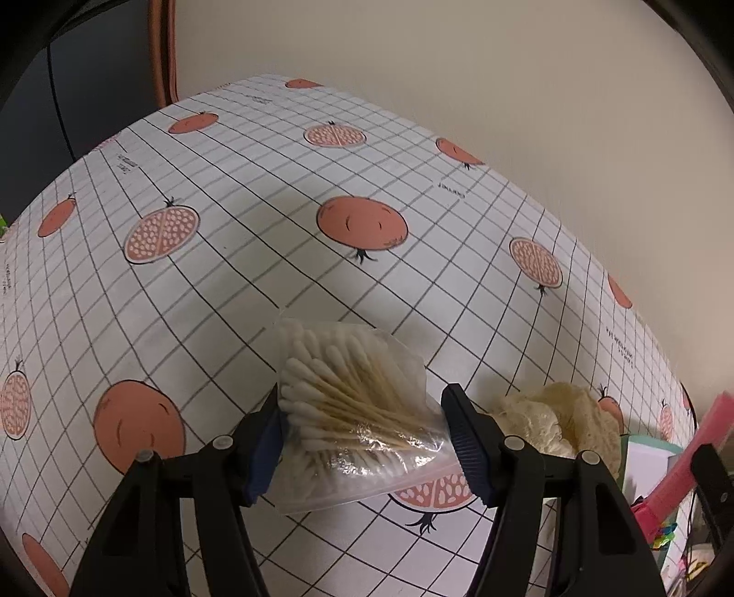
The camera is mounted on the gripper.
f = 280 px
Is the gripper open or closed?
Open
The tablecloth located at (257, 193) is how far from the camera in inches? Reply in plain English.
Measured from the camera, the tablecloth located at (257, 193) is 8.2 in away.
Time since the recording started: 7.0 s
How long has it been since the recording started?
7.0 s
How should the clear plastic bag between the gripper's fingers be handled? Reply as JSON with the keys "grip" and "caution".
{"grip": "gentle, around the middle of the bag", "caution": "avoid squeezing hard, as the thin sticks inside could bend and the bag could tear"}
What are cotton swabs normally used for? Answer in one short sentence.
They are used for cleaning small areas or applying things like make-up or ointment.
In this picture, how far from the camera is the spot at (502, 426) in inches? Reply in plain English.
The distance between the lens and the spot at (502, 426) is 5.1 in.
